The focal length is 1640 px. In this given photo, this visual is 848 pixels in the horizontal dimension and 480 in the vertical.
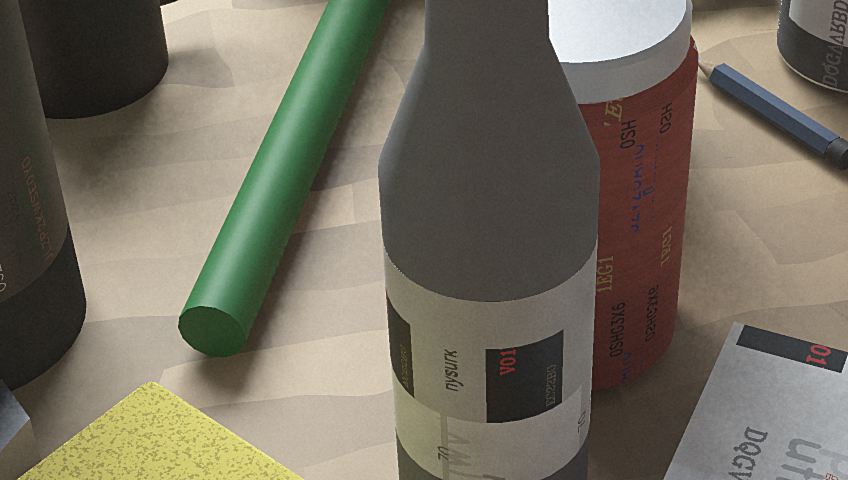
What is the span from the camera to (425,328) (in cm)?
45.1

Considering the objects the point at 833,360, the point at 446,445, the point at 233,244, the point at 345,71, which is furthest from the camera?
the point at 345,71

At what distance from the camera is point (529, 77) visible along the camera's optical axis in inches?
16.13

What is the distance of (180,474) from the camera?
494 millimetres

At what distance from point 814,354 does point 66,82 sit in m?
0.334

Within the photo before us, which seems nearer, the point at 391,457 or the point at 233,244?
the point at 391,457

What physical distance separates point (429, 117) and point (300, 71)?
0.897ft

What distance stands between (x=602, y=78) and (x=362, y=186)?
197 mm

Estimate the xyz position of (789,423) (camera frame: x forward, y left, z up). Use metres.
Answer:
(0.512, -0.114, -0.057)

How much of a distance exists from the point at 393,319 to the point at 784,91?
297 millimetres

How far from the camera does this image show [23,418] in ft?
1.774

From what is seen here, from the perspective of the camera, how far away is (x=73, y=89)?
2.274 ft

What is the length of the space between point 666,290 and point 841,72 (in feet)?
0.603

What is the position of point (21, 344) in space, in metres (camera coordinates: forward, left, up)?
(0.571, 0.140, -0.036)

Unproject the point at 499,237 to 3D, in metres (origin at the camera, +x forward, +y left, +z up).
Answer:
(0.422, -0.019, 0.001)

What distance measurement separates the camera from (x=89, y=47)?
0.682m

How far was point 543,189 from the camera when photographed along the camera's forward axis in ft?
1.379

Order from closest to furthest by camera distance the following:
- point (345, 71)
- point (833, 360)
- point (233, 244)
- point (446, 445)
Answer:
point (446, 445) → point (833, 360) → point (233, 244) → point (345, 71)

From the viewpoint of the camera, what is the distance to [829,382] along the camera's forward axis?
525 mm

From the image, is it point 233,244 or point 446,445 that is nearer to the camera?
point 446,445

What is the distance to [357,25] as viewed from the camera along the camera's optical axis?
709 millimetres

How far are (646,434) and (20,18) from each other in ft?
0.812
